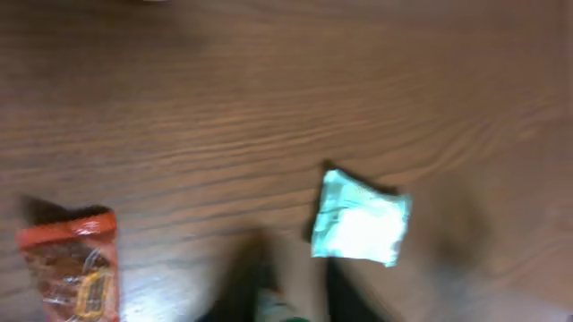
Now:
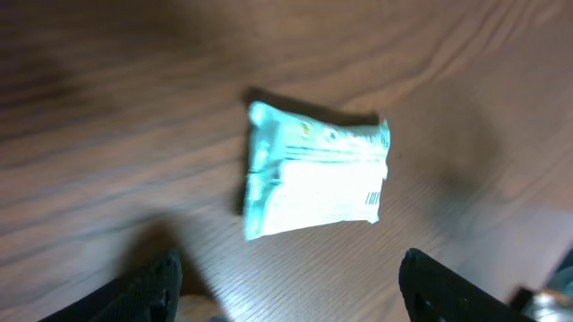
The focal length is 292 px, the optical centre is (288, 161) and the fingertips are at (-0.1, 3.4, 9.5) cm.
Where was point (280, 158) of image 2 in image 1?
[340, 206]
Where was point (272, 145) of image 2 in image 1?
[337, 197]
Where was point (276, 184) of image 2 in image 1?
[335, 223]
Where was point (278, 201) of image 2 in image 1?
[335, 234]
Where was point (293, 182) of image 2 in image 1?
[346, 223]
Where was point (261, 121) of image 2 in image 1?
[331, 181]
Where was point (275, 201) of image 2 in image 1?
[333, 234]
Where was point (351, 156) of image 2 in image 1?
[381, 213]
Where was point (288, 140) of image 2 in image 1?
[347, 196]
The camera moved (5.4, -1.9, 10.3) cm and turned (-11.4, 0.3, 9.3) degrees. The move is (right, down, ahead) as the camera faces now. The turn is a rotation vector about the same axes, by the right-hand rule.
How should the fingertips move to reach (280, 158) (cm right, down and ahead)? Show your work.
Match in image 1: (340, 206)
Lens distortion: small
With the camera's turn undone = (340, 206) rotated by (11.4, -0.3, -9.3) degrees = (340, 139)
Disparity in x = 340 − 280 = 60 px
Pixels from centre = 340 − 288 = 52 px
Depth = (focal length × move right − pixels from centre × move ahead) ÷ disparity = (292 × 5.4 − 52 × 10.3) ÷ 60 = (1576.8 − 535.6) ÷ 60 = 1041.2 ÷ 60 = 17.4 cm
Right of the camera = (x − centre x) × depth ÷ focal length = (280 − 288) × 17.4 ÷ 292 = -0.5 cm
Down from the camera = (y − centre y) × depth ÷ focal length = (158 − 161) × 17.4 ÷ 292 = -0.2 cm
Offset = (right, down, depth) − fingertips = (-0.5, -0.2, 17.4) − (-0.1, 3.4, 9.5) = (-0.4, -3.6, 7.9) cm
Would the fingertips close on that exact spot? no
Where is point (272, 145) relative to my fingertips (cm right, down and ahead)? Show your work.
Match in image 1: (337, 197)
Lens distortion: small
With the camera's turn undone = (337, 197) rotated by (11.4, -0.3, -9.3) degrees = (336, 131)
Disparity in x = 336 − 272 = 64 px
Pixels from centre = 336 − 288 = 48 px
Depth = (focal length × move right − pixels from centre × move ahead) ÷ disparity = (292 × 5.4 − 48 × 10.3) ÷ 64 = (1576.8 − 494.4) ÷ 64 = 1082.4 ÷ 64 = 16.9 cm
Right of the camera = (x − centre x) × depth ÷ focal length = (272 − 288) × 16.9 ÷ 292 = -0.9 cm
Down from the camera = (y − centre y) × depth ÷ focal length = (145 − 161) × 16.9 ÷ 292 = -0.9 cm
Offset = (right, down, depth) − fingertips = (-0.9, -0.9, 16.9) − (-0.1, 3.4, 9.5) = (-0.8, -4.3, 7.4) cm
Would the fingertips close on that exact spot? no
